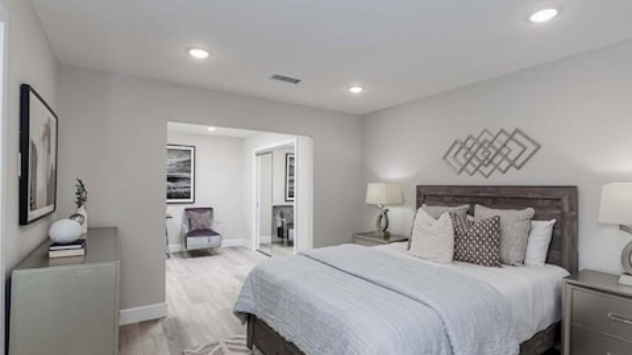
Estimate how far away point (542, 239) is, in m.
2.766
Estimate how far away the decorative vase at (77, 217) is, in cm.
273.4
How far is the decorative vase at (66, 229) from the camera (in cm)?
195.7
